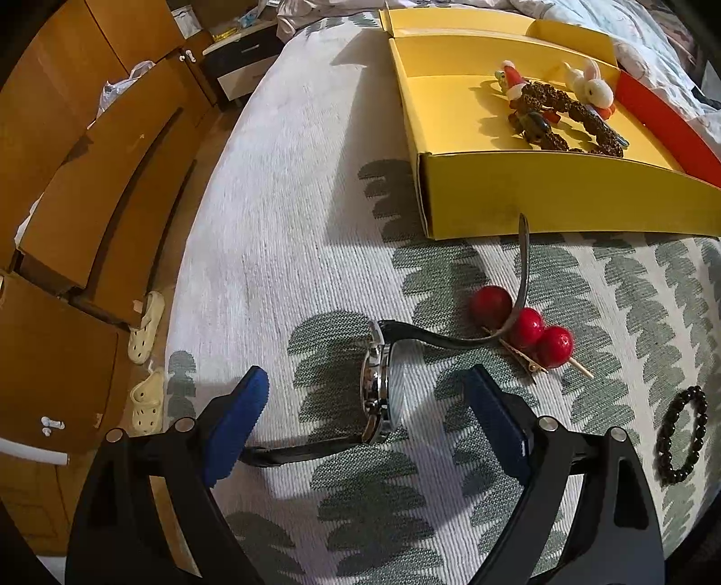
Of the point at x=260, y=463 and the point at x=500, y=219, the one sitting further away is the point at x=500, y=219.
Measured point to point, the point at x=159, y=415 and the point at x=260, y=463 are 73 cm apart.
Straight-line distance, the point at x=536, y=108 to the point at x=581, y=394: 19 cm.
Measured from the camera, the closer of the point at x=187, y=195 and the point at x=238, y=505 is the point at x=238, y=505.
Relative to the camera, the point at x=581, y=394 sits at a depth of 10 cm.
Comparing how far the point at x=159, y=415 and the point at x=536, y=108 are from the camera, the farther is the point at x=159, y=415.
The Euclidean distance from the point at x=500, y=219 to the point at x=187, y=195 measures 116 cm.
